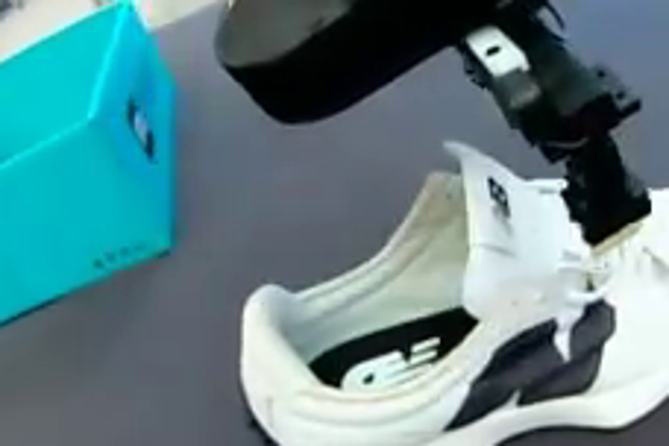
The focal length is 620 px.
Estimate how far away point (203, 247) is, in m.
0.504
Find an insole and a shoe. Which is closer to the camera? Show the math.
Insole: pixel (382, 359), depth ≈ 32.1 cm
Shoe: pixel (485, 330), depth ≈ 25.2 cm
Depths: 25.2 < 32.1
Answer: shoe
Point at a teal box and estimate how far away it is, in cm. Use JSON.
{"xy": [30, 189], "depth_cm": 43.9}
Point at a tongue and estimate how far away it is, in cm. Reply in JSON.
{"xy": [526, 239], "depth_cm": 25.4}
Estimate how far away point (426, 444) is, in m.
0.288
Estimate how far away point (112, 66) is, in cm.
50.7
